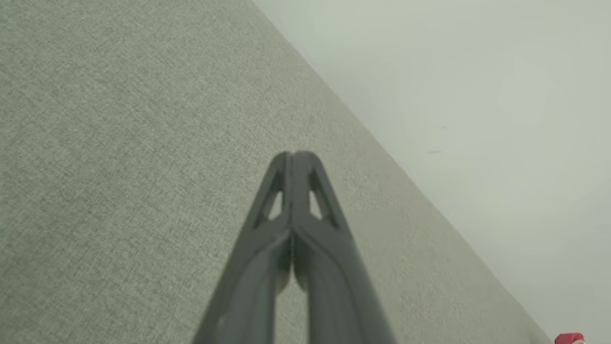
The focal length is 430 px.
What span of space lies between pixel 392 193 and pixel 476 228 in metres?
0.423

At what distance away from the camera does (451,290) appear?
40.2 cm

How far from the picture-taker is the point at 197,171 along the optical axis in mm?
220

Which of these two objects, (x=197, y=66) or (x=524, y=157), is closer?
(x=197, y=66)

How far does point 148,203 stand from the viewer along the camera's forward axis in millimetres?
191

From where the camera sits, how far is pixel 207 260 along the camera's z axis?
20.3cm

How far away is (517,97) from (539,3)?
0.432ft

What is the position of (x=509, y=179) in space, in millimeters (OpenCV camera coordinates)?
(316, 10, 679)

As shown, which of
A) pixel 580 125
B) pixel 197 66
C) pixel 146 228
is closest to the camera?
pixel 146 228

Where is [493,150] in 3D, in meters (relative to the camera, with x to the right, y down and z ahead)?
(0.282, -0.032, 0.653)

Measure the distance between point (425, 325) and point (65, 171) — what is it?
0.893ft

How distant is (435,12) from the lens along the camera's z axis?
534 millimetres

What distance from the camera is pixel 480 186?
698 mm

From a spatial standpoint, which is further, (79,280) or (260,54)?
(260,54)

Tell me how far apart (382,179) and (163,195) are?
0.236 metres

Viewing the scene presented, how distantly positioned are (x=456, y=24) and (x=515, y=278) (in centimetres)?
50.2

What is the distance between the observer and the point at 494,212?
726 mm

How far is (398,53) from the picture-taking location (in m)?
0.577

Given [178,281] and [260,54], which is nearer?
[178,281]

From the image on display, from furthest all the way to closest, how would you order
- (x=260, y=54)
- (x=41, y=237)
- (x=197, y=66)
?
(x=260, y=54) > (x=197, y=66) > (x=41, y=237)

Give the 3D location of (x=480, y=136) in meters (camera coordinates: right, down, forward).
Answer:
(0.259, -0.052, 0.640)

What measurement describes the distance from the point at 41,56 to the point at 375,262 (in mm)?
242

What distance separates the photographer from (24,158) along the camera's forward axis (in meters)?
0.157
